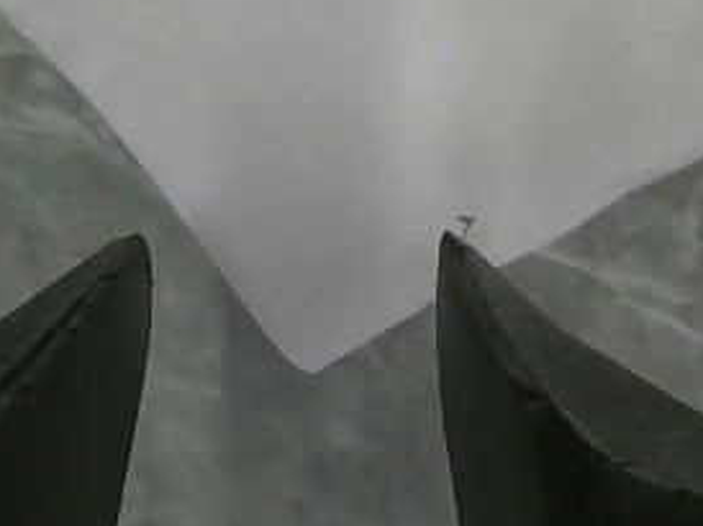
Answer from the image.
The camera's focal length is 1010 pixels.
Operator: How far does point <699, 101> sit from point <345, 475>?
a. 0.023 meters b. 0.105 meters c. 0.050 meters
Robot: b. 0.105 meters
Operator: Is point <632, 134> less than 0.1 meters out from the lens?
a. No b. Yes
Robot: a. No
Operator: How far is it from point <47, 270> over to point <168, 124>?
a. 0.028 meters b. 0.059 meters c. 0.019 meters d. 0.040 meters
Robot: d. 0.040 meters
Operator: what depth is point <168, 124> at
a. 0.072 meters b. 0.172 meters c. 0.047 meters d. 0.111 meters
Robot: b. 0.172 meters
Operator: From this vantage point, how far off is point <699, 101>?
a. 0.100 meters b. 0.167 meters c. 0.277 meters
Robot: b. 0.167 meters
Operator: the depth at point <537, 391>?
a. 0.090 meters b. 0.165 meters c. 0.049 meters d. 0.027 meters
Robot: a. 0.090 meters
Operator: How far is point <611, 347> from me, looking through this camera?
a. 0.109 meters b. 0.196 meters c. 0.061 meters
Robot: b. 0.196 meters
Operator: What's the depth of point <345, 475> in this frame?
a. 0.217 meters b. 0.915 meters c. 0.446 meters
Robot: a. 0.217 meters
